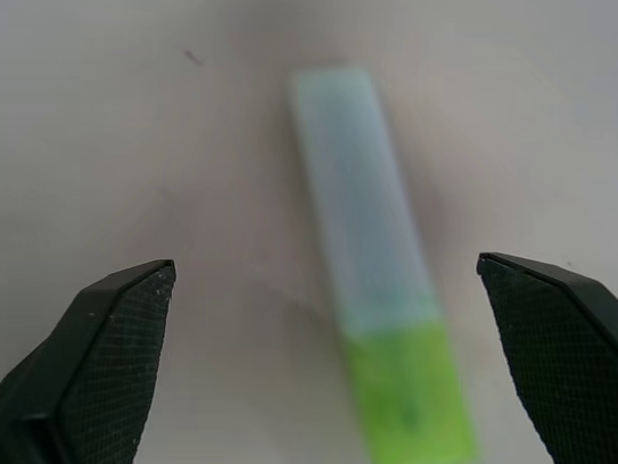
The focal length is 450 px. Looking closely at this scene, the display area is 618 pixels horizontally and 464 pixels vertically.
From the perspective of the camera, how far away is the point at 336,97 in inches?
5.45

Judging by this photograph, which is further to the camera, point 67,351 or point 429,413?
point 429,413

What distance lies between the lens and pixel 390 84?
14.1 cm

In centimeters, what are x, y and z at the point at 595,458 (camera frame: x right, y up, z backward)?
(4.2, -3.3, -6.7)

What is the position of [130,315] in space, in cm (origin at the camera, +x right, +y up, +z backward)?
(-3.0, -1.4, -7.5)

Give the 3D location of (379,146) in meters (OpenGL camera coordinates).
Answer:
(0.021, 0.026, -0.135)

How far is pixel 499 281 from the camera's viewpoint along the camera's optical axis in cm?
9.6

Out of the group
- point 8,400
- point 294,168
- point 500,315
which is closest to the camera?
point 8,400

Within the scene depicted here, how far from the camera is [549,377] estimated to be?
0.257 ft

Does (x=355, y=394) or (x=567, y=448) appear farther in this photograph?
(x=355, y=394)

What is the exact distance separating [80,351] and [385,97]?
0.11 m

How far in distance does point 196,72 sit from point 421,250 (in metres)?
0.09

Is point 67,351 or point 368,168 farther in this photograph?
point 368,168

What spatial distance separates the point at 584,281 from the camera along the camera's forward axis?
0.07 meters

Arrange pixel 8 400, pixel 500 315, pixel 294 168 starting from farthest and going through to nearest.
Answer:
pixel 294 168 > pixel 500 315 > pixel 8 400

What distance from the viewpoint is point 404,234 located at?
12.5 cm

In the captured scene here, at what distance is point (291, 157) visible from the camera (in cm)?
13.1

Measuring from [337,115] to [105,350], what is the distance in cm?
9.7

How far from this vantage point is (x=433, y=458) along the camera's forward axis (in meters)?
0.10

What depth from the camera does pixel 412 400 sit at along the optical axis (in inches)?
4.16

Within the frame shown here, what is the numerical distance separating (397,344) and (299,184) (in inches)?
2.01

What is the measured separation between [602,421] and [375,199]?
0.252 feet
